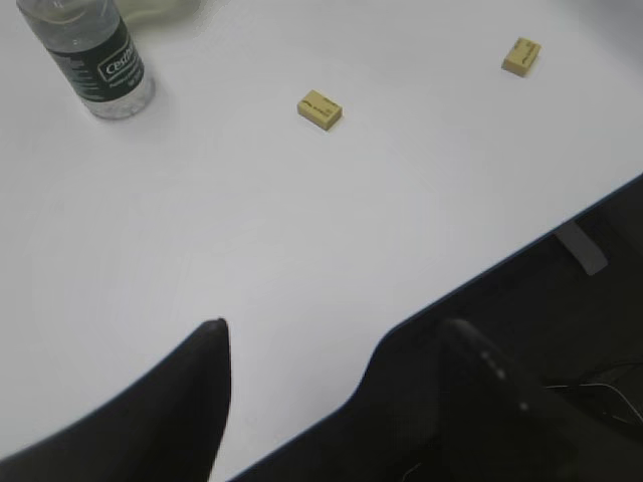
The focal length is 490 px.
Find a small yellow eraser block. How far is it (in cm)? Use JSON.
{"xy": [315, 107], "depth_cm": 40.2}
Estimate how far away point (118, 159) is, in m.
0.39
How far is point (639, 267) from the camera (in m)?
1.10
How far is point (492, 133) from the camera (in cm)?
40.1
